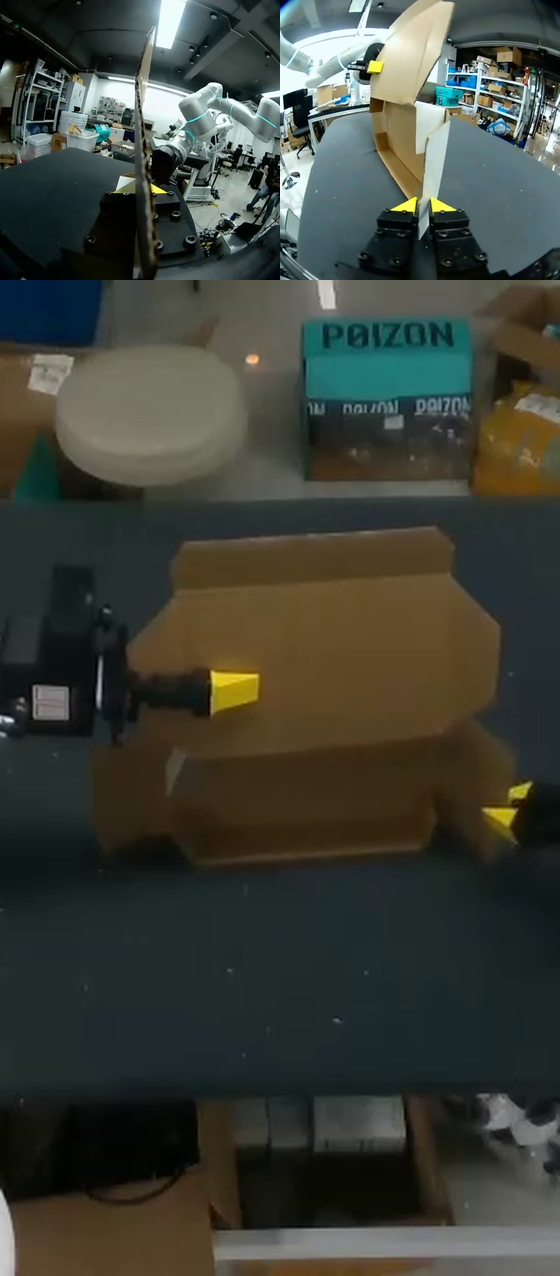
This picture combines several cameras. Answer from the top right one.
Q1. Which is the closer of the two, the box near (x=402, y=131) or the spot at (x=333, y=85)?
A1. the box near (x=402, y=131)

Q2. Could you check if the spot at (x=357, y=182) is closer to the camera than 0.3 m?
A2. yes

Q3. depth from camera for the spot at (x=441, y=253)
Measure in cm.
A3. 4.1 cm

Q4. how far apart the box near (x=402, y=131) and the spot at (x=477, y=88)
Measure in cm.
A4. 296.1 cm

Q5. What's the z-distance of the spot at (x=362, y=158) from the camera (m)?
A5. 0.277 m

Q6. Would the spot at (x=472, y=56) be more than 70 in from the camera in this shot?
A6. yes

